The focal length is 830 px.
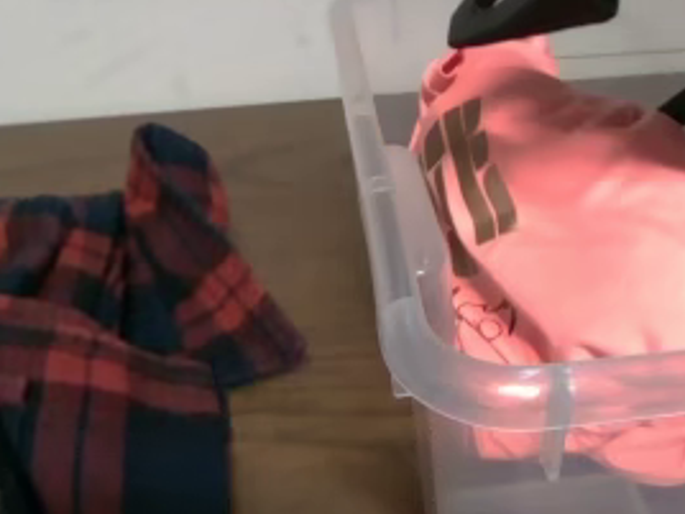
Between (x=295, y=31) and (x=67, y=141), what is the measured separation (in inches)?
7.00

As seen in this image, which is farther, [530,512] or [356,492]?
[356,492]

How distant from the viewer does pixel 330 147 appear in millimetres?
558

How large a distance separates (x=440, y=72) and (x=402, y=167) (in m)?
0.078

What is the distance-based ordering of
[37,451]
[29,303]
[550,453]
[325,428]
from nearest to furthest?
1. [550,453]
2. [37,451]
3. [29,303]
4. [325,428]

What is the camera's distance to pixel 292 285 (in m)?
0.431

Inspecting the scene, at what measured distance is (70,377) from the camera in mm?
299

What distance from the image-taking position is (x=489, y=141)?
0.872ft

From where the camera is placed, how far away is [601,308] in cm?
23.7

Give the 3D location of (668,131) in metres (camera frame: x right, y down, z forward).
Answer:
(0.105, -0.040, 0.262)

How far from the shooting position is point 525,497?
7.73 inches

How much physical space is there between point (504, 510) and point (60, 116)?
51.2cm

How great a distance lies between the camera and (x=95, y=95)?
61.3 centimetres

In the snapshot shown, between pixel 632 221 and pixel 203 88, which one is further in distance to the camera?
pixel 203 88

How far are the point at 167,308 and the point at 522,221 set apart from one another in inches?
7.43

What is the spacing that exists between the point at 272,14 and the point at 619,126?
37.8 centimetres

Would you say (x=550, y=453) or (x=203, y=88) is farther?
(x=203, y=88)

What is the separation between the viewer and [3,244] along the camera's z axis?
355mm

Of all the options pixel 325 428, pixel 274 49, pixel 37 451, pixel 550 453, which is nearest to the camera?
pixel 550 453

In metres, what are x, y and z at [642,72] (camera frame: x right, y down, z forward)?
(0.149, -0.091, 0.400)

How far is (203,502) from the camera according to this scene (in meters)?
0.296

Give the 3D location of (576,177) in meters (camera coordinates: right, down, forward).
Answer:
(0.073, -0.025, 0.254)
